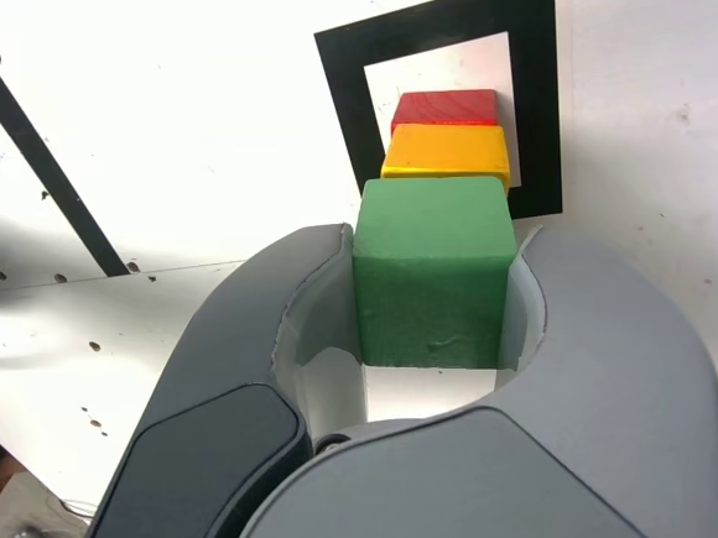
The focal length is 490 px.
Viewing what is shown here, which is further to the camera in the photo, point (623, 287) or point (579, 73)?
point (579, 73)

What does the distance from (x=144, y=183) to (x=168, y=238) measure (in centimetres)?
3.7

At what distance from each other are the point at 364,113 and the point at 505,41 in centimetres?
6.7

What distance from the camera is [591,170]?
224 millimetres

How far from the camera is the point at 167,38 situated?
22.2cm

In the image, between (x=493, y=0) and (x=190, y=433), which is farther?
(x=493, y=0)

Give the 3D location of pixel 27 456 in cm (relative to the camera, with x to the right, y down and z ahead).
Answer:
(-36.7, 20.8, 52.1)

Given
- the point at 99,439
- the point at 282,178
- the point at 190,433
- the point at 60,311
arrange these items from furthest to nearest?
1. the point at 99,439
2. the point at 60,311
3. the point at 282,178
4. the point at 190,433

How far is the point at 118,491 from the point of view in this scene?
6.2 cm

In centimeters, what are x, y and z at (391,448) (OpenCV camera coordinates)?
(0.4, 2.2, 5.9)

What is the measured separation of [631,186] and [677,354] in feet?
0.60

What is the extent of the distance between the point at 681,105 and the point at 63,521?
3.12 meters

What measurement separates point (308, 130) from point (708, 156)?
0.589 feet

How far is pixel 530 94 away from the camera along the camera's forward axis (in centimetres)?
20.9

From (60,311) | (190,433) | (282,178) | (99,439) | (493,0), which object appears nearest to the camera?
(190,433)

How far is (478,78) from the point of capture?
209mm

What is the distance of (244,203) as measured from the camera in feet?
0.88

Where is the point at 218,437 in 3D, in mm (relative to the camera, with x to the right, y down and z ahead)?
(-20, 24, 68)

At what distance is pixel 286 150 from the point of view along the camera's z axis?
245 mm

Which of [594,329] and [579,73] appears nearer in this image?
[594,329]

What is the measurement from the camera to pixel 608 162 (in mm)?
220

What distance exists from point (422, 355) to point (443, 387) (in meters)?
0.22

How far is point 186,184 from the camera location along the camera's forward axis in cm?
26.8
